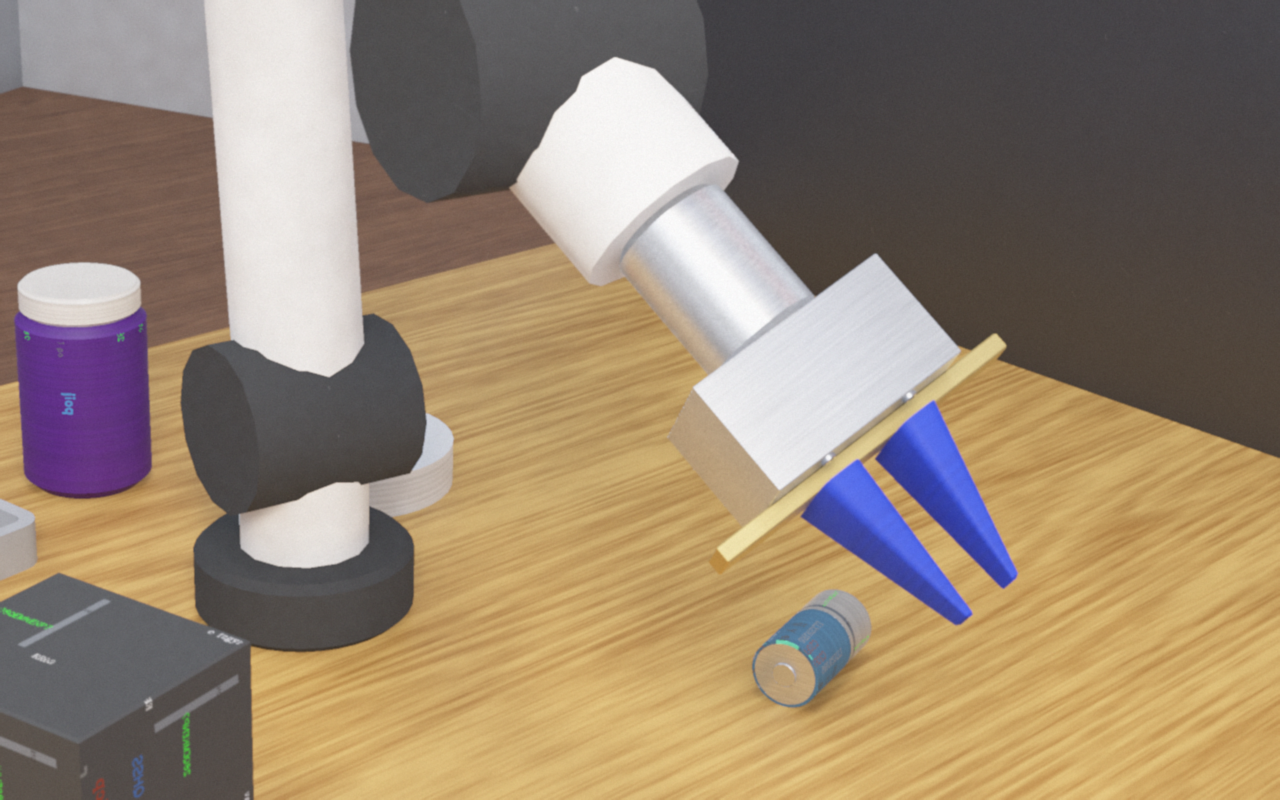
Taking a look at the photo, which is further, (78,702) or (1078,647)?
(1078,647)

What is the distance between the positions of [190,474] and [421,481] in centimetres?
13.3

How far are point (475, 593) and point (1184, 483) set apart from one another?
0.427m

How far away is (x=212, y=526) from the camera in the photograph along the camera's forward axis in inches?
42.23

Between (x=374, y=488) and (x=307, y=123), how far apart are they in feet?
0.827

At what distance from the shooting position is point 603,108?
0.687 meters

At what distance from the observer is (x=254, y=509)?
1.010 metres

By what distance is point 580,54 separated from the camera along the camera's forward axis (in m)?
0.688

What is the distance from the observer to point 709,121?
1.567 m

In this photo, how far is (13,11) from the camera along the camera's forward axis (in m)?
5.126

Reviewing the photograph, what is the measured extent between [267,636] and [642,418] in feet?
1.152

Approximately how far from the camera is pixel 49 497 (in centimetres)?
117.6

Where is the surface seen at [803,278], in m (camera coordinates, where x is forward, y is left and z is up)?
(1.539, -0.113, 0.084)

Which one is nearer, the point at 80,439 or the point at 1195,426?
the point at 80,439

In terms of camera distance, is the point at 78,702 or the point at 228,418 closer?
the point at 78,702

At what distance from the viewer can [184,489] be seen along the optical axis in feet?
3.916

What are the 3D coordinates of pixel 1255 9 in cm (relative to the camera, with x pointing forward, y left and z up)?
(124.8, -34.5, 21.9)
